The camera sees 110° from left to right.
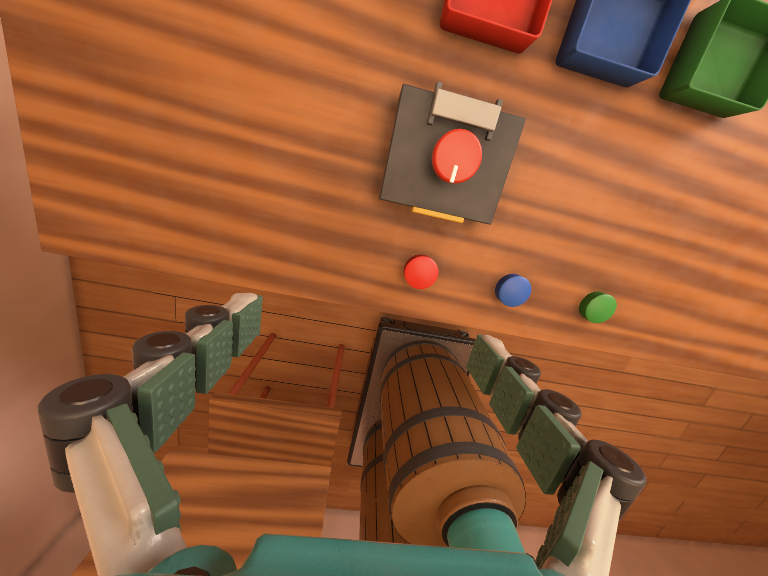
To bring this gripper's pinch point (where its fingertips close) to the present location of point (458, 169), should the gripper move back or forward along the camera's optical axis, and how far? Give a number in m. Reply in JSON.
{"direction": "forward", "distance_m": 0.214}

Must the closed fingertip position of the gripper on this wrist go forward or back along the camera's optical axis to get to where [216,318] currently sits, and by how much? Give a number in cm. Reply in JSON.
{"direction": "back", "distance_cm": 4.1}

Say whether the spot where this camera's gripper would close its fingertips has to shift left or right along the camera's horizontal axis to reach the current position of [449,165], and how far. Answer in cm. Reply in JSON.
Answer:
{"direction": "right", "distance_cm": 9.4}

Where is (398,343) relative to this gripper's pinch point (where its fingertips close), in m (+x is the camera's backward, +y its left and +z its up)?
(-1.051, -0.072, -0.223)

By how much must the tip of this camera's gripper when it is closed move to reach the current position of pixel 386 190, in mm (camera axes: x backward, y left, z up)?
(-250, -11, 169)

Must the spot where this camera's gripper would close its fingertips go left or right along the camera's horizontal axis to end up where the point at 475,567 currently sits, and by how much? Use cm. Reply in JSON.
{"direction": "right", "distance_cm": 2.1}

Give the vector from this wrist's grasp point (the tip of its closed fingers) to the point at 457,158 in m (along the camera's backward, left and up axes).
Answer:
(-0.209, -0.104, 0.197)

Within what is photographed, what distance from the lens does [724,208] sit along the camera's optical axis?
485mm

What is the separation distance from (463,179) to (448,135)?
5.8cm

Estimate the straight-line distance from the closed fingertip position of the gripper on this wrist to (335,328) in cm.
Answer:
122.3

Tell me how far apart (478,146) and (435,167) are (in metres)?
0.061

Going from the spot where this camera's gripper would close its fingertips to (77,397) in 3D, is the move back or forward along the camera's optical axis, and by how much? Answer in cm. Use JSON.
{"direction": "back", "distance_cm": 8.6}

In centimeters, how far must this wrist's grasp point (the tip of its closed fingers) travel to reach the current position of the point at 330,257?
34.8

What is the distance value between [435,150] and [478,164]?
6.1 centimetres

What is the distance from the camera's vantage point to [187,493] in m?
0.586

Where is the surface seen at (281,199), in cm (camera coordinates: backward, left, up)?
(-44.0, 16.8, 14.5)

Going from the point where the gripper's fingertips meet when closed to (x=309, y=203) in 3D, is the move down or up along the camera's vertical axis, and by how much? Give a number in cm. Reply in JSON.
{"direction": "up", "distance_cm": 16.5}

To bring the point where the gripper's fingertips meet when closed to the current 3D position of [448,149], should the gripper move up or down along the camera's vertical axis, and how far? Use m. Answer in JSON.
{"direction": "up", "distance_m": 0.206}

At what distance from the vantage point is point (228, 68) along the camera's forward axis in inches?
15.02

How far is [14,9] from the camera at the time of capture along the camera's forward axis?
1.147 feet
